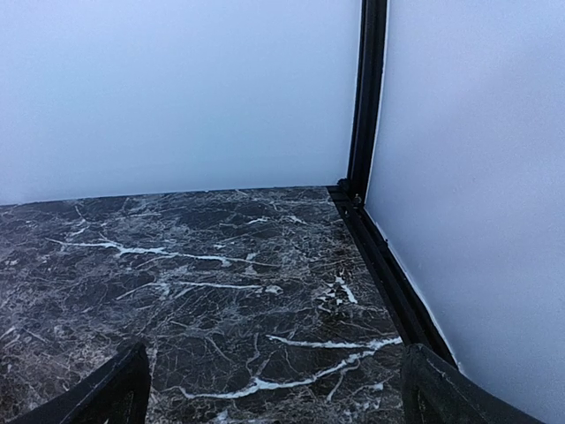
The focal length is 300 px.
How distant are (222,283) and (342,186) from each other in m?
0.30

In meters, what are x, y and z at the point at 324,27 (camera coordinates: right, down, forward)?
(0.074, -0.274, 0.389)

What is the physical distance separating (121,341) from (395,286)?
0.934ft

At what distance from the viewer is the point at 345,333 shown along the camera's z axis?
9.57 inches

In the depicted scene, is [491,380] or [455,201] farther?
[455,201]

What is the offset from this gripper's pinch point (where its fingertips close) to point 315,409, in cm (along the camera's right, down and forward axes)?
(2.9, 8.8, 9.0)

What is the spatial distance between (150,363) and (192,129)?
1.140ft

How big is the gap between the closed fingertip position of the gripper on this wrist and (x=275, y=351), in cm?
14.8

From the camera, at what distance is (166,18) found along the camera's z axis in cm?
35.6

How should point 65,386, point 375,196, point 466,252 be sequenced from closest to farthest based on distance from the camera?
point 65,386, point 466,252, point 375,196

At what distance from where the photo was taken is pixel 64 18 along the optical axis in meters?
0.32

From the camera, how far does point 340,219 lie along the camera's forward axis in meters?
0.40

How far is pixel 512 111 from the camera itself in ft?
0.58

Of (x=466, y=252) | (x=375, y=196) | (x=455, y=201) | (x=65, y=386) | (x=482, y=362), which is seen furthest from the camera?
(x=375, y=196)

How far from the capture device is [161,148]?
1.500 ft

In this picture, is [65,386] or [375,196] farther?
[375,196]

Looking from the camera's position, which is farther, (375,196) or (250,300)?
(375,196)

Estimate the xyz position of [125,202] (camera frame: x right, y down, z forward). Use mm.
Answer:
(-232, -15, 434)

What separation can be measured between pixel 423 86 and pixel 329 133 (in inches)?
7.57

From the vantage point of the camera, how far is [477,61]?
0.21 meters

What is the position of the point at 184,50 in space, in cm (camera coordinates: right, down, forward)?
(-13.0, -23.5, 38.5)

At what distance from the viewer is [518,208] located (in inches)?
7.06

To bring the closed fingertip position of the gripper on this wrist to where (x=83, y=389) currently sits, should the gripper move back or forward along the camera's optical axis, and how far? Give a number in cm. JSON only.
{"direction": "back", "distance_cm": 3.2}

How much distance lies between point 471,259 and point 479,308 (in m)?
0.05

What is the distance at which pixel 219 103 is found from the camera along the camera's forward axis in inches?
17.03

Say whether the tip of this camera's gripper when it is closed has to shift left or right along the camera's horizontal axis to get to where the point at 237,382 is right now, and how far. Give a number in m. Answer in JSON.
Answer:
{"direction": "left", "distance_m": 0.029}

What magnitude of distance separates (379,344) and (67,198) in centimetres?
55.4
